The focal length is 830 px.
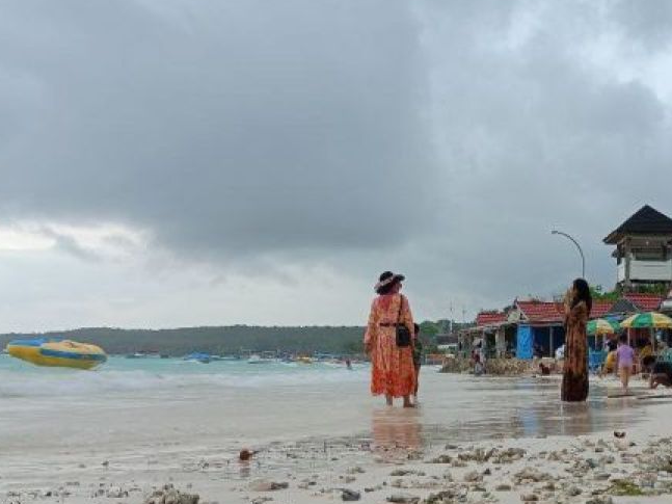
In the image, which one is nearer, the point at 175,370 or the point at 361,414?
the point at 361,414

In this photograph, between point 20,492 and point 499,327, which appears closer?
point 20,492

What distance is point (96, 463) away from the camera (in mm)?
7764

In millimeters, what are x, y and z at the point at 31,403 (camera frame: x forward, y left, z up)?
(20621, 7434, -3736)

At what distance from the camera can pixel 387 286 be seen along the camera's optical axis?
14141mm

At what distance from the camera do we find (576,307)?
13812 millimetres

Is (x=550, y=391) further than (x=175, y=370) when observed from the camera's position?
No

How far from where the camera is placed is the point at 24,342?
52705 mm

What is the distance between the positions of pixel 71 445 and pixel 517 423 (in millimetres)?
5823

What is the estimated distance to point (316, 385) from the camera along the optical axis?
1441 inches

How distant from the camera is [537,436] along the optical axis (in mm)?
9199

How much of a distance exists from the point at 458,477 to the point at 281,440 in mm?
4348

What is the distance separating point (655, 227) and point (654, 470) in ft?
177

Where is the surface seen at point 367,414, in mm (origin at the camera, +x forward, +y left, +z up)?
(14095, -538, -2783)

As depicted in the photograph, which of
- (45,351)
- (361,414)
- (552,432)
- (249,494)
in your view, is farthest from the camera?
(45,351)

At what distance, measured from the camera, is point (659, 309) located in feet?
132

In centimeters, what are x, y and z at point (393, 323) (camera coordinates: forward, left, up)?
(1400, -97, -122)

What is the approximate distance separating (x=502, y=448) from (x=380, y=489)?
9.18ft

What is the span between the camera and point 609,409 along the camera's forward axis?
13.5 metres

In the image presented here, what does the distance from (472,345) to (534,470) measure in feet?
233

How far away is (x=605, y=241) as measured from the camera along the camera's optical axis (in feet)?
200

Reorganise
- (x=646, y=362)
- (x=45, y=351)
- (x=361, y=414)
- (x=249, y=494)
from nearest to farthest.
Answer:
1. (x=249, y=494)
2. (x=361, y=414)
3. (x=646, y=362)
4. (x=45, y=351)

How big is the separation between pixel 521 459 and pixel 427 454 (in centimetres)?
103
